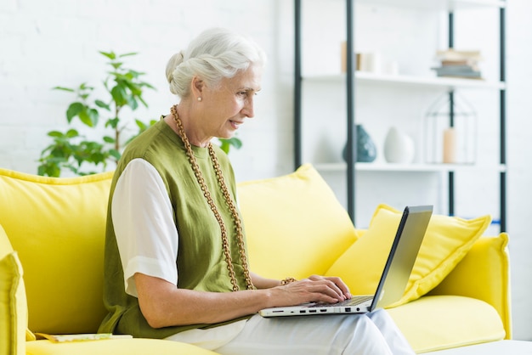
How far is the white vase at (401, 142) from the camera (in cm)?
384.8
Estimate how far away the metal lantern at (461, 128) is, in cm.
425.8
